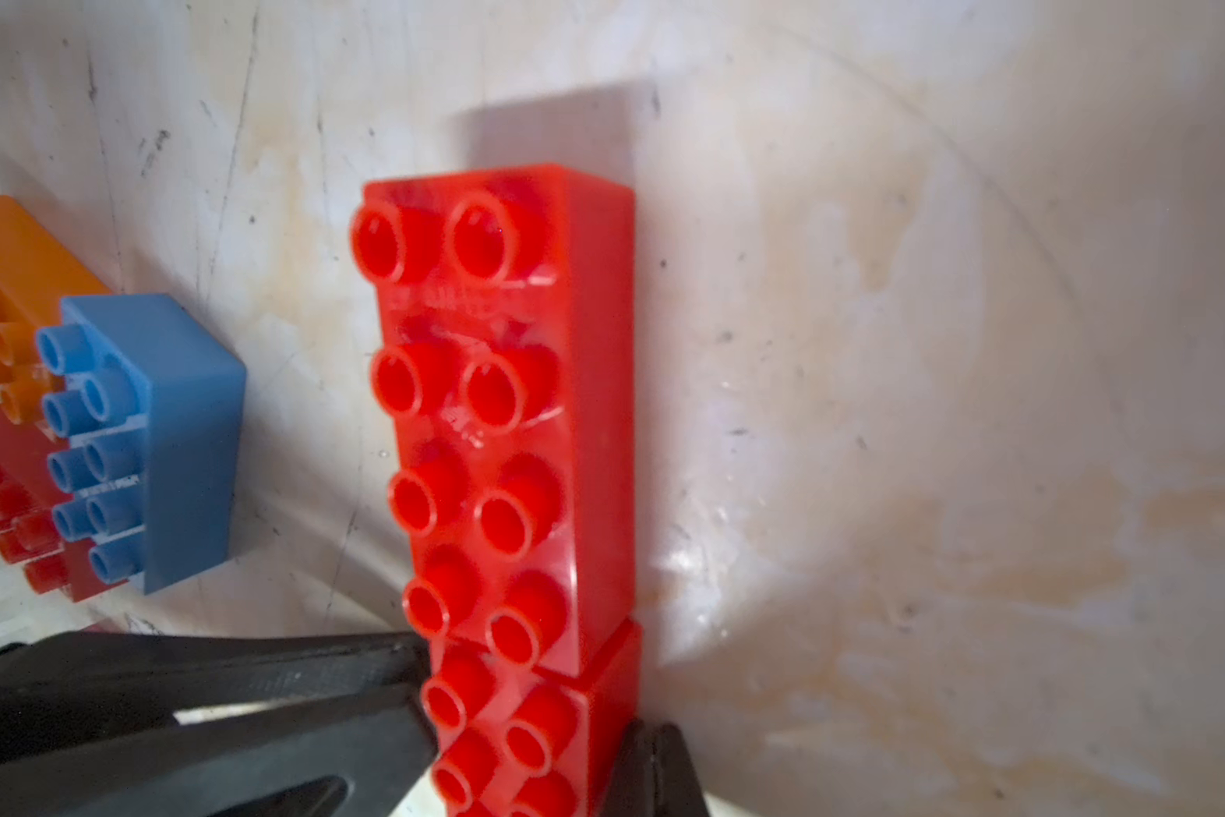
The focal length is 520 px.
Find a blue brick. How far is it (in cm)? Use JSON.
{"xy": [146, 411], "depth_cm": 11.3}
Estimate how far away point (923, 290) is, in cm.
6.4
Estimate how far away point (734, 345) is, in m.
0.075
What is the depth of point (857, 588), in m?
0.077
